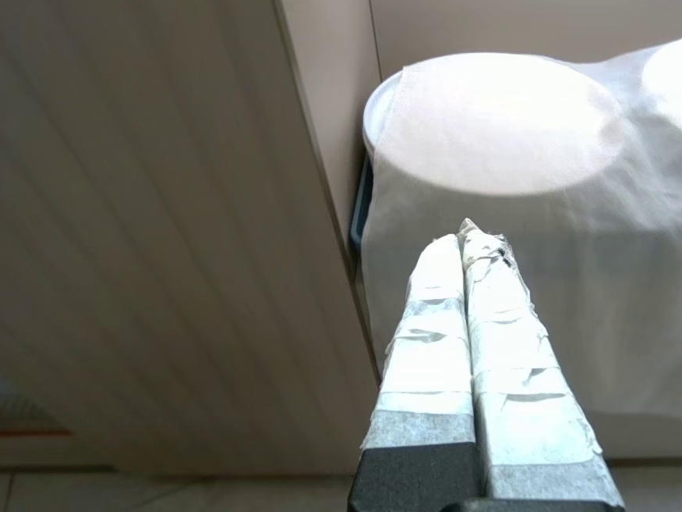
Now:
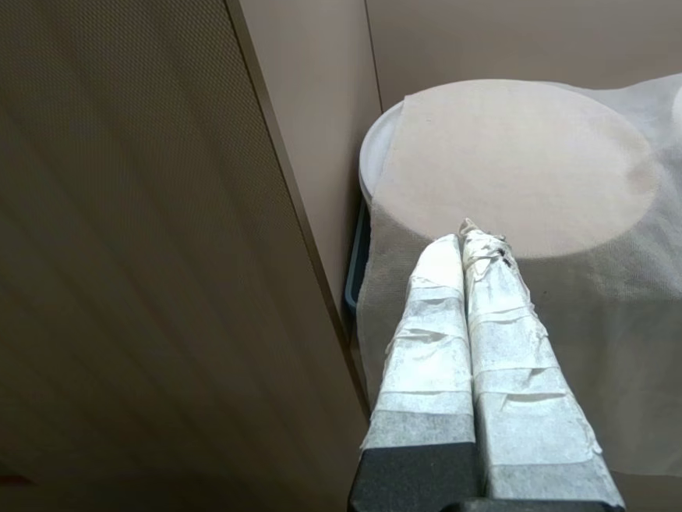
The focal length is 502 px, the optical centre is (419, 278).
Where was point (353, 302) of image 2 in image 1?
[358, 238]
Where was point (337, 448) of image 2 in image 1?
[345, 388]
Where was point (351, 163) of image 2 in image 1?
[355, 119]
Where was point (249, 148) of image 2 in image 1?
[276, 88]
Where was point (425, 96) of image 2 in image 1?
[422, 66]
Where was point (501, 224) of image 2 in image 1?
[488, 170]
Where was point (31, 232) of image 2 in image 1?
[86, 167]
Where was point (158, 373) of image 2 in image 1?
[186, 307]
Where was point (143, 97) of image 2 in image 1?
[191, 43]
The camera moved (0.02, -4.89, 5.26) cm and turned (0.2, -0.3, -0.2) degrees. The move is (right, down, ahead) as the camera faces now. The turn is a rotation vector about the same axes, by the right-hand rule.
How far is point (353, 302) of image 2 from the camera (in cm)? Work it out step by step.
Match in image 1: (358, 238)
Lens distortion: small
Corrected for the turn = (358, 238) rotated by (-0.2, 0.3, 0.2) degrees = (361, 240)
Shift in y = 240 - 302 = -62 px
Pixels from centre = 240 - 278 = -38 px
Depth = (focal length × move down - pixels from centre × move ahead) / shift = (502 × (-4.89) - (-38) × 5.26) / (-62) = (-2454.78 - (-199.88)) / (-62) = -2254.9 / (-62) = 36.4 cm
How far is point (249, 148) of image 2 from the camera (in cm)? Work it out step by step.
Match in image 1: (276, 88)
Lens distortion: small
Corrected for the turn = (276, 88) rotated by (-0.2, 0.3, 0.2) degrees = (280, 90)
Shift in y = 90 - 148 = -58 px
Pixels from centre = 90 - 278 = -188 px
Depth = (focal length × move down - pixels from centre × move ahead) / shift = (502 × (-4.89) - (-188) × 5.26) / (-58) = (-2454.78 - (-988.88)) / (-58) = -1465.9 / (-58) = 25.3 cm
